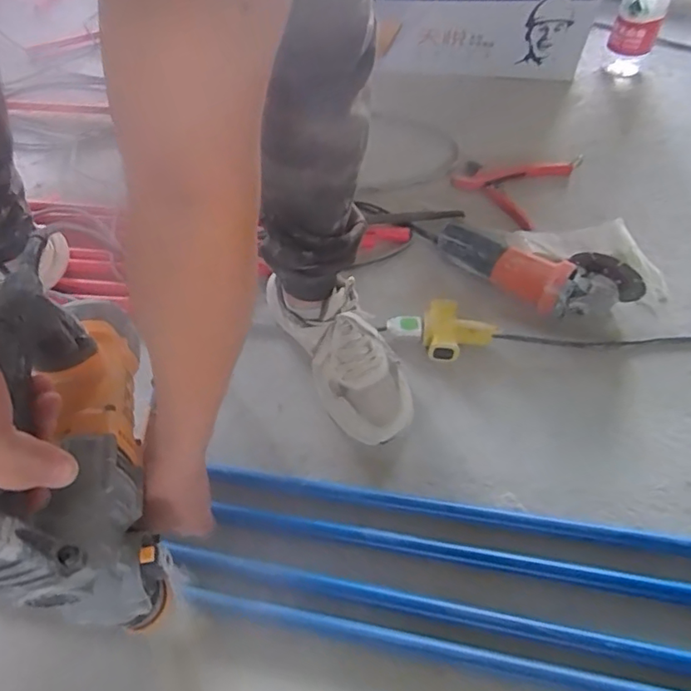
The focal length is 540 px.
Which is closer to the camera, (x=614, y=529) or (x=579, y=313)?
(x=614, y=529)

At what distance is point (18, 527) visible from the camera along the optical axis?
26.6 cm

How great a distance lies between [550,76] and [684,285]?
1.961ft

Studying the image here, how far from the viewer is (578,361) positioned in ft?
2.610

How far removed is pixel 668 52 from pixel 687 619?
1.255 meters

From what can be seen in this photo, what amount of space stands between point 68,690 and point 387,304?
2.042 ft

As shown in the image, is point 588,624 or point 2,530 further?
point 588,624

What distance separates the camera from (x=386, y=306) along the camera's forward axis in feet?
2.830

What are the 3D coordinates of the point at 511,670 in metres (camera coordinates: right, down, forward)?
(0.148, 0.303, 0.591)

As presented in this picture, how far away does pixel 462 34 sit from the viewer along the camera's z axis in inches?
46.65

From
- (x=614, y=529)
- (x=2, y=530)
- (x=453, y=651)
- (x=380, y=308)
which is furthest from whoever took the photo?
(x=380, y=308)

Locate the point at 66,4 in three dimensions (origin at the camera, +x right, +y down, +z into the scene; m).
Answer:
(-0.941, -1.152, 1.576)

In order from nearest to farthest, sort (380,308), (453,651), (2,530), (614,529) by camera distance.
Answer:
(2,530) < (453,651) < (614,529) < (380,308)

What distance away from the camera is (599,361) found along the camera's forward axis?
797 millimetres

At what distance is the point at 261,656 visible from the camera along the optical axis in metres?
0.569

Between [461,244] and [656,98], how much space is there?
0.705 m

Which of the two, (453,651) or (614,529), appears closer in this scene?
(453,651)

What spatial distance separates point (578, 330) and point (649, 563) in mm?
306

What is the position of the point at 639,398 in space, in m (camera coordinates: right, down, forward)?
(0.362, 0.058, 0.776)

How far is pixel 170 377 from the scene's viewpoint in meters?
0.379

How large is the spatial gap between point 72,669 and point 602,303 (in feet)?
2.577

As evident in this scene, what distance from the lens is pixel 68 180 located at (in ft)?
3.297

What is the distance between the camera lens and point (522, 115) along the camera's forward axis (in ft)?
3.871
